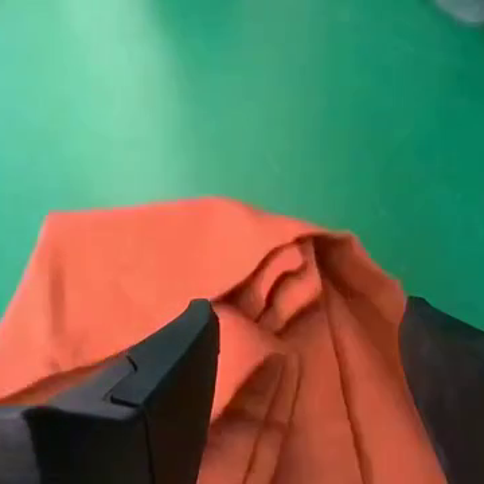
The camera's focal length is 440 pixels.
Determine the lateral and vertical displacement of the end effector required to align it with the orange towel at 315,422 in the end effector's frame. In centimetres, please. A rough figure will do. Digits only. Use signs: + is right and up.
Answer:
1, -5
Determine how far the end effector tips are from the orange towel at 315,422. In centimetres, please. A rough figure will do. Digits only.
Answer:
6
